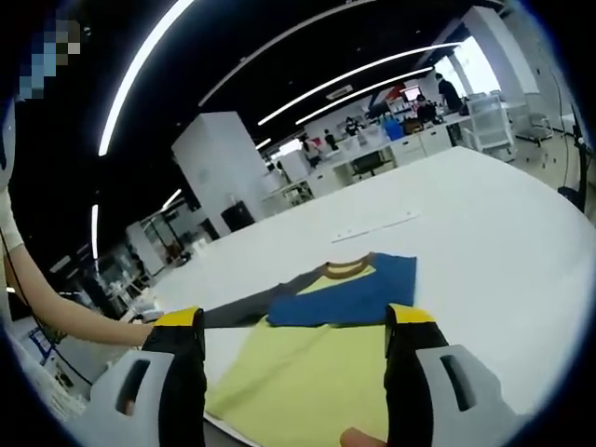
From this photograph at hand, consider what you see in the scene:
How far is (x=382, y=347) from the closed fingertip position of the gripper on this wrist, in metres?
0.193

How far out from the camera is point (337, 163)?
2.392 metres

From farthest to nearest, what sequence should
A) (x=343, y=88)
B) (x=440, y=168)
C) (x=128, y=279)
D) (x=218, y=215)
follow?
(x=343, y=88) > (x=128, y=279) > (x=218, y=215) > (x=440, y=168)

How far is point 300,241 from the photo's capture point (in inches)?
29.33

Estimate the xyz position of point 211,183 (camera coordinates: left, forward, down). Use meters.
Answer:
(1.382, 3.094, -0.675)

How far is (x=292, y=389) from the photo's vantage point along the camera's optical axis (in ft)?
0.720

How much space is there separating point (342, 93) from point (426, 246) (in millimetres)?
6625

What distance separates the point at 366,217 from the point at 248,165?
3.031 m

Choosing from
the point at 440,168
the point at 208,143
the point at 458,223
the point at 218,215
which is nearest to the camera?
the point at 458,223

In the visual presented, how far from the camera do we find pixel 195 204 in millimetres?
3487

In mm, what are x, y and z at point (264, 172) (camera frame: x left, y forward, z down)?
(555, 3593, -958)

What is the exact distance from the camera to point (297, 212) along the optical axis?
3.753 feet

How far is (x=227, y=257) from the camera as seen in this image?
1.025 meters

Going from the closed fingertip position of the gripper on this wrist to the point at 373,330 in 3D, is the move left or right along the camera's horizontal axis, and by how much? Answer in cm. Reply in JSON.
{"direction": "right", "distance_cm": 11.5}

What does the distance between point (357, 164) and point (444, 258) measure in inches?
128.35

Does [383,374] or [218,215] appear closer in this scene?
[383,374]

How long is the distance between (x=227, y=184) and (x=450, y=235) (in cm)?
309.5

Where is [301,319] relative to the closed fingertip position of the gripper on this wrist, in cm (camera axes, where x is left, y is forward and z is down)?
(-0.4, 23.3, 13.6)

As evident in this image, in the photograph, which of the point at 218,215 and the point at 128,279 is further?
the point at 128,279

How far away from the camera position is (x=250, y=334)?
1.279 feet

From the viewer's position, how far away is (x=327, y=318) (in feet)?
1.081

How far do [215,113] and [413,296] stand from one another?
373.5 centimetres

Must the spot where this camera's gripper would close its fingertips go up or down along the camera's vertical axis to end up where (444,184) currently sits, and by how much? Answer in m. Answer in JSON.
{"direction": "up", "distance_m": 0.190}

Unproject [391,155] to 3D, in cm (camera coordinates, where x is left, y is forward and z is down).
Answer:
(-123.3, 216.1, -86.6)

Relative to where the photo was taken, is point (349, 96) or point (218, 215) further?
point (349, 96)

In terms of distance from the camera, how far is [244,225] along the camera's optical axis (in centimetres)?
294.0

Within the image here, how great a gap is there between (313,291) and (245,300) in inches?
8.84
